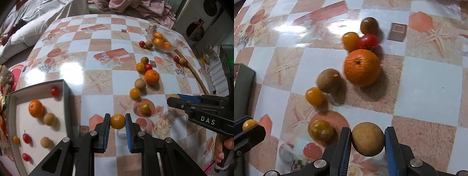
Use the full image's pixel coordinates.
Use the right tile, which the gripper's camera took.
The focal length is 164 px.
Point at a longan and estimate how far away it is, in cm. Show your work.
Position in the image: (367, 142)
Endpoints: (368, 122), (368, 157)
Size in the image = 157 - 122 = 35 px
True size: about 2.5 cm
Distance from the camera = focal length * true size / size in the image = 164 * 2.5 / 35 = 11.7 cm
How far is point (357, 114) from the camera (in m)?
0.168
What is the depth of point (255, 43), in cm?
24.8
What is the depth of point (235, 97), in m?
0.187
